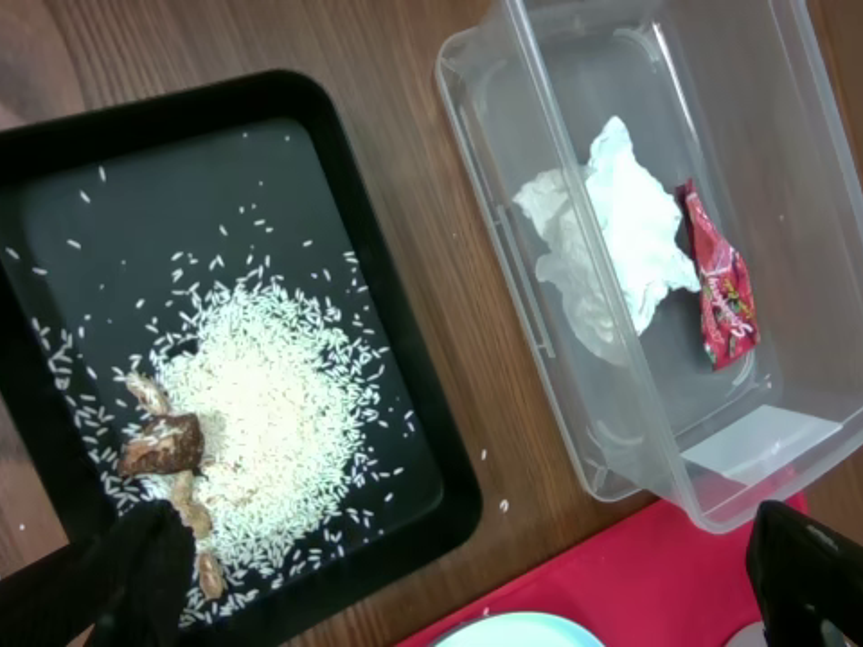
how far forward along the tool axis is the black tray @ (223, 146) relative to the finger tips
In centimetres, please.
About 26.3 centimetres, forward only.

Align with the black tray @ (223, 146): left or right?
Left!

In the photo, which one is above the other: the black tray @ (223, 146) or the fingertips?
In the photo, the black tray @ (223, 146) is above the fingertips.

